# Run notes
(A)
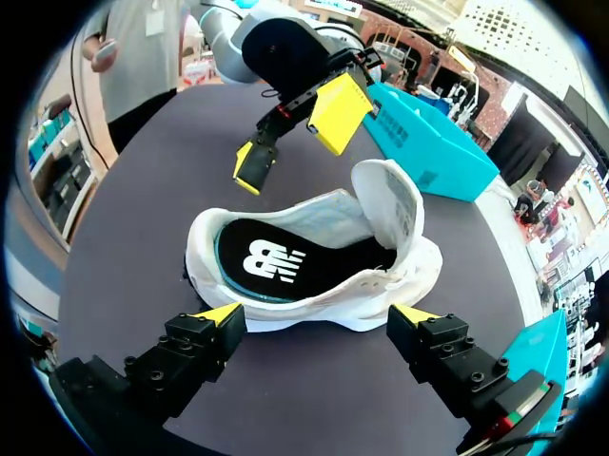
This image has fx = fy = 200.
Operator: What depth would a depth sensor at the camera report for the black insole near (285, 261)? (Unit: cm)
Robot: Around 15.2 cm
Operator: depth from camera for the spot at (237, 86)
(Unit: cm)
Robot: Around 54.9 cm
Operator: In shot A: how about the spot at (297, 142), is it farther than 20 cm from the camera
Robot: Yep
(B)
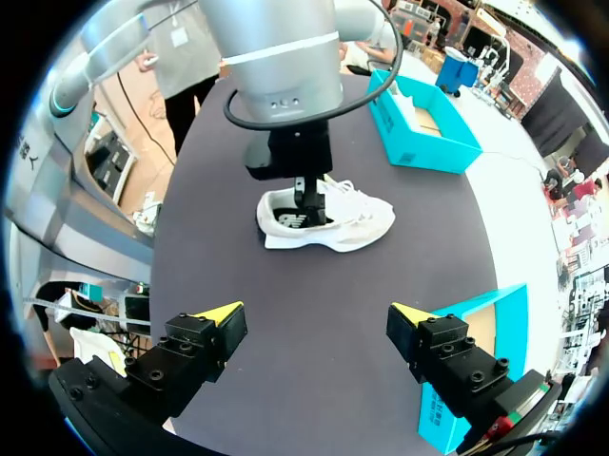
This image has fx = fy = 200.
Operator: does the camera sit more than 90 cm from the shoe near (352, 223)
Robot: Nope
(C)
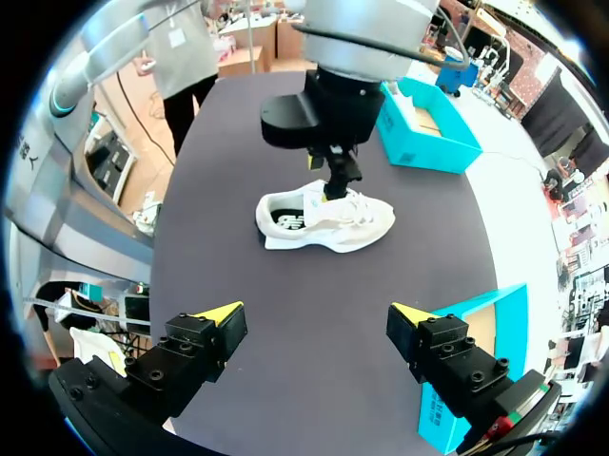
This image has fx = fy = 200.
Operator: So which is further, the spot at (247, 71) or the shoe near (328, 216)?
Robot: The spot at (247, 71)
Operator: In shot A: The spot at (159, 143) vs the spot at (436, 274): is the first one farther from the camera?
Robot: Yep
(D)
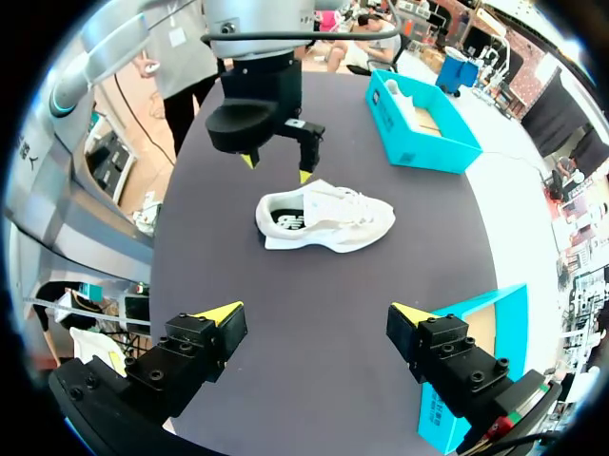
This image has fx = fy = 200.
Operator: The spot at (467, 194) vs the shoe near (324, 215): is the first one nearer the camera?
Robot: Nope
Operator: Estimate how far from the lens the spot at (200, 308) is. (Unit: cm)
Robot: Around 35.7 cm
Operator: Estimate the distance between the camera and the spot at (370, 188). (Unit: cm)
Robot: Around 49.0 cm
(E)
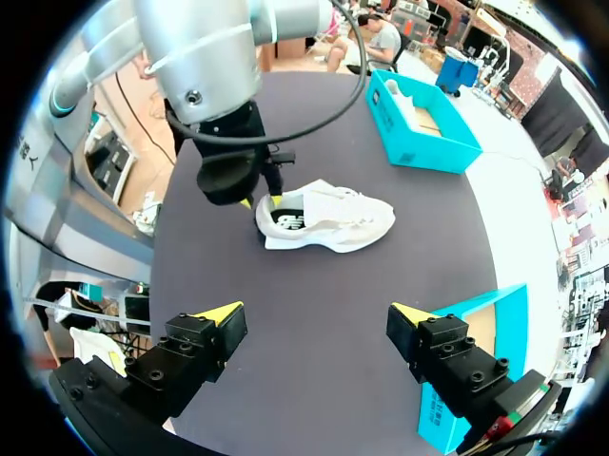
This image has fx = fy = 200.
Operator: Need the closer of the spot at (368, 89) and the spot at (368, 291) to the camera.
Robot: The spot at (368, 291)
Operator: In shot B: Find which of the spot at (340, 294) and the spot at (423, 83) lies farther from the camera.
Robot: The spot at (423, 83)
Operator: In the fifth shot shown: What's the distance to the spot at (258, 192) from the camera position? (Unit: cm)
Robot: Around 46.0 cm
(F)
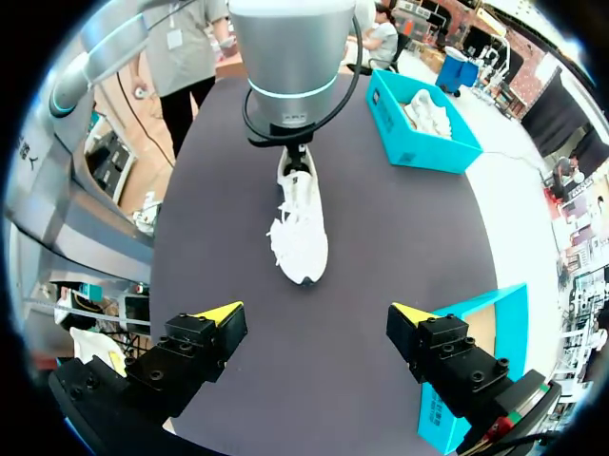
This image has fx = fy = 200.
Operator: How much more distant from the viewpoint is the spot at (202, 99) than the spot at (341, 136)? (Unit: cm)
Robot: Around 31.8 cm
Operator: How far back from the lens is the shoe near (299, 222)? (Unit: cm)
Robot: Around 35.9 cm
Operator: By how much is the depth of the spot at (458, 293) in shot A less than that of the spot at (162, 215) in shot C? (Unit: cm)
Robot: 14.5 cm
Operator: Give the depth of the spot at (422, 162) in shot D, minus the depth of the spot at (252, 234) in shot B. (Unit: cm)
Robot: 7.8 cm
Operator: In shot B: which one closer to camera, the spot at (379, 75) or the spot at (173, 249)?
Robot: The spot at (173, 249)
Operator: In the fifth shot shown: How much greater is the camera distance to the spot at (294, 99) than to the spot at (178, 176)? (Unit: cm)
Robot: Around 14.1 cm
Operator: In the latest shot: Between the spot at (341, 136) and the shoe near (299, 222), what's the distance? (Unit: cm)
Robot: Around 34.4 cm
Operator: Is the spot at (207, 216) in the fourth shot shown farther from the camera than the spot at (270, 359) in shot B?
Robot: Yep
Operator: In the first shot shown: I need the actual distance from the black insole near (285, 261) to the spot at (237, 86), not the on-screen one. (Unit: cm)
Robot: Around 74.1 cm
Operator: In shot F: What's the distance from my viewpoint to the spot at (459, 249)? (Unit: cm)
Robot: Around 45.4 cm
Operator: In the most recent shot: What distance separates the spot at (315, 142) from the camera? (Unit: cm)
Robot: Around 52.8 cm
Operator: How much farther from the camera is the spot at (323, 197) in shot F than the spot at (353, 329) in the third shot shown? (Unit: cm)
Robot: 9.3 cm
